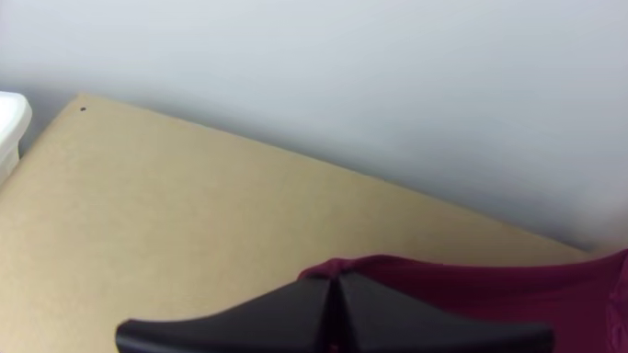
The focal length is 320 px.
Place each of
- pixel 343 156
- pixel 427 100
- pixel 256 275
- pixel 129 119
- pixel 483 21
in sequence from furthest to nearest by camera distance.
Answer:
pixel 343 156, pixel 427 100, pixel 483 21, pixel 129 119, pixel 256 275

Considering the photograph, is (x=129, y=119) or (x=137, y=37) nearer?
(x=129, y=119)

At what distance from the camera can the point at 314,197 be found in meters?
0.299

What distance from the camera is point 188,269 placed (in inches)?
8.02

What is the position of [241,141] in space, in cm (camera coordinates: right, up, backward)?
(-7.4, 3.6, -31.7)

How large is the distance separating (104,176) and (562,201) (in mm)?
787

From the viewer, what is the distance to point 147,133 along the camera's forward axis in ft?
0.908

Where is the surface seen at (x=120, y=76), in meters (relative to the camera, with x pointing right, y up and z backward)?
(-0.295, 0.155, -0.402)

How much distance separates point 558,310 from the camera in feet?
0.873

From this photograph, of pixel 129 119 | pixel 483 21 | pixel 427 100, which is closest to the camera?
pixel 129 119

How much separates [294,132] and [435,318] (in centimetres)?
42.3

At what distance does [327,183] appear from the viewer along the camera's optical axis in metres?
0.320

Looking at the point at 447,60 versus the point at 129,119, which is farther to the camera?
the point at 447,60

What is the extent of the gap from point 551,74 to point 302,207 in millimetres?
418

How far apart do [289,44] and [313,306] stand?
1.214 feet

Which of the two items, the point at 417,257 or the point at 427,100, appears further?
the point at 427,100

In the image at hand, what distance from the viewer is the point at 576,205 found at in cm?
54.7

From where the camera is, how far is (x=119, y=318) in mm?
159

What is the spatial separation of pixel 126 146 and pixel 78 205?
0.077m

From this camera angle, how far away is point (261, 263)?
0.230 m

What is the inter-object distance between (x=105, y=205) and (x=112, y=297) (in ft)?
0.252

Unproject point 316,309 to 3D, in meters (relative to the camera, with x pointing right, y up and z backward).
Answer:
(0.000, -0.028, -0.062)

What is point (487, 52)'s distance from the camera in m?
0.360
